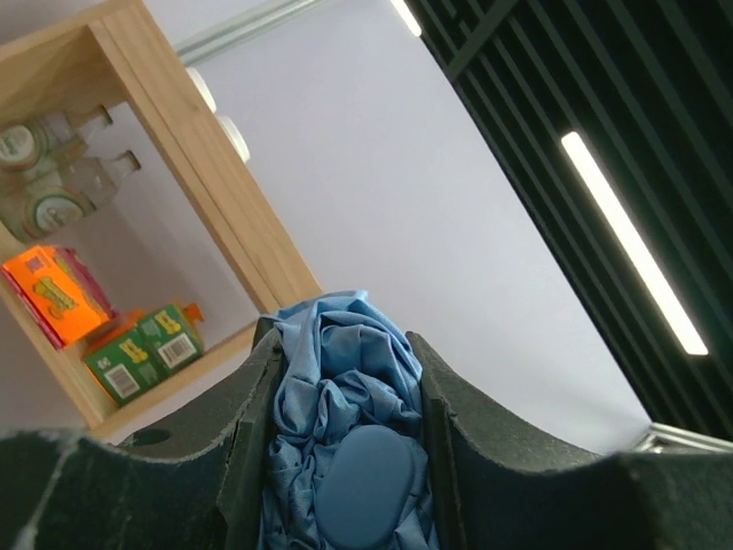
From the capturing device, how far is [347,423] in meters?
0.100

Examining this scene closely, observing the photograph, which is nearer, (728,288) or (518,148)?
(728,288)

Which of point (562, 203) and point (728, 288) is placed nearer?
point (728, 288)

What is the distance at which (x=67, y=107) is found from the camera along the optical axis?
2.005ft

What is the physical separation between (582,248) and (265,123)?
2149 mm

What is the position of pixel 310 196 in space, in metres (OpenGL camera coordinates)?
(-0.093, 0.130, -0.821)

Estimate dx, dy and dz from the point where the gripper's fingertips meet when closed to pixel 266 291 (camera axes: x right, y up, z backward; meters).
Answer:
(-0.105, 0.001, -0.394)

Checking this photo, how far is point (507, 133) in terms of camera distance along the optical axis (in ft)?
8.446

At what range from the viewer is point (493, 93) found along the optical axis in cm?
252.4

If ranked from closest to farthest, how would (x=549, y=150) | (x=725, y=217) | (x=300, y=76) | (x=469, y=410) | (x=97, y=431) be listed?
(x=469, y=410) → (x=97, y=431) → (x=300, y=76) → (x=725, y=217) → (x=549, y=150)

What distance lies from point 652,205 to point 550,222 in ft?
2.074

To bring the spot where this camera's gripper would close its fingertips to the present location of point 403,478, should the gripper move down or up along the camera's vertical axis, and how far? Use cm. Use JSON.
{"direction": "down", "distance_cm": 1.9}

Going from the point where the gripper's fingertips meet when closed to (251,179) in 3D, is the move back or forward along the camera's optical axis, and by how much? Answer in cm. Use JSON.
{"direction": "forward", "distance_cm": 39.7}

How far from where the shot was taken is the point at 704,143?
68.40 inches

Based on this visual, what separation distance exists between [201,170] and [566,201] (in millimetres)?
2268

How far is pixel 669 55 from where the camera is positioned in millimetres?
1716

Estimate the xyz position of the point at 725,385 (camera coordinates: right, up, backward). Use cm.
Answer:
(159.5, -49.2, -221.9)

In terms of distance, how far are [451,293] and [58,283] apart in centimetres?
59.5

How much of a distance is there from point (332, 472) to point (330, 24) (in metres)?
0.894

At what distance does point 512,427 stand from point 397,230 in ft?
2.563

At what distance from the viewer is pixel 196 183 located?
53.1 cm

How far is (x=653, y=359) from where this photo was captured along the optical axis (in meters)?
2.525

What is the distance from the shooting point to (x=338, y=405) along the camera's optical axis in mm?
100

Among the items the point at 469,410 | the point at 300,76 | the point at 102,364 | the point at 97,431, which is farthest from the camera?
the point at 300,76

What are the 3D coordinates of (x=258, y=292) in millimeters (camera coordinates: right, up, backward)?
(-119, -20, -541)

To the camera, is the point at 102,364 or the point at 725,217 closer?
the point at 102,364

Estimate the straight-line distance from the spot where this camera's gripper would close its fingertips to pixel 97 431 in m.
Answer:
0.458
